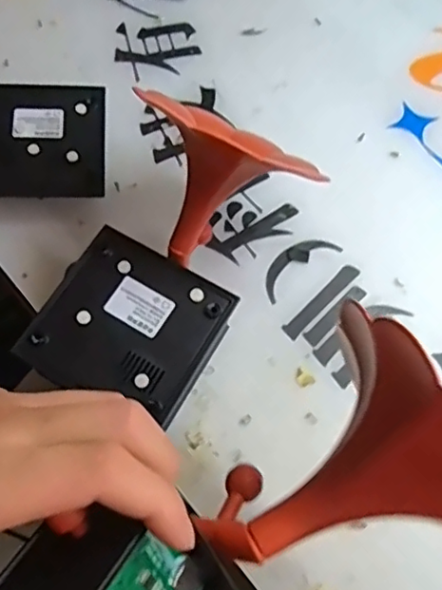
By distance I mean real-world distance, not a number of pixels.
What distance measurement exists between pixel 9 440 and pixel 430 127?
460 mm

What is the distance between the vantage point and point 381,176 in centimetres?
50.5

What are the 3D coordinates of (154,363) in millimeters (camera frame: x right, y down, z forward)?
(-42, 43, 381)

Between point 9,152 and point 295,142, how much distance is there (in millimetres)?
238

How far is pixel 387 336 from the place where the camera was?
0.236 m

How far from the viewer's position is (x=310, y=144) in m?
0.516

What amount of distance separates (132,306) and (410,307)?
211 mm

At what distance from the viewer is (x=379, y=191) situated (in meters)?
0.499

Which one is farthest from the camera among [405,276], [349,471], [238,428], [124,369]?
[405,276]

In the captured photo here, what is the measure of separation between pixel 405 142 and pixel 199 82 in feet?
0.623

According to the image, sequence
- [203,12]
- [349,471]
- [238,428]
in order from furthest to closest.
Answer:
[203,12] → [238,428] → [349,471]

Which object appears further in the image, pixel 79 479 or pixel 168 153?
pixel 168 153

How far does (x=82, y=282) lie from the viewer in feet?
1.300

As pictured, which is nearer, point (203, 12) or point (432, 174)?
point (432, 174)

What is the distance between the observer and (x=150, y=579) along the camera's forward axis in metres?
0.236

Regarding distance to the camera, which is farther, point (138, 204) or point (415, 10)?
point (415, 10)

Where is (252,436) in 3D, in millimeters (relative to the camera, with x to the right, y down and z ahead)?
(21, 97, 418)

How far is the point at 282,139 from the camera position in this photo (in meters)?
0.519

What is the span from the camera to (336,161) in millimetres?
510

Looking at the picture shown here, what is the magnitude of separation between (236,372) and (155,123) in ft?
0.762

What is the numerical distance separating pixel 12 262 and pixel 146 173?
132 mm

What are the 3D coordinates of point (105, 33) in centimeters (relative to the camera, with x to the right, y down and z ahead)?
(-10.9, -24.7, 55.5)

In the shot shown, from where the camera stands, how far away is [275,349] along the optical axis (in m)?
0.442
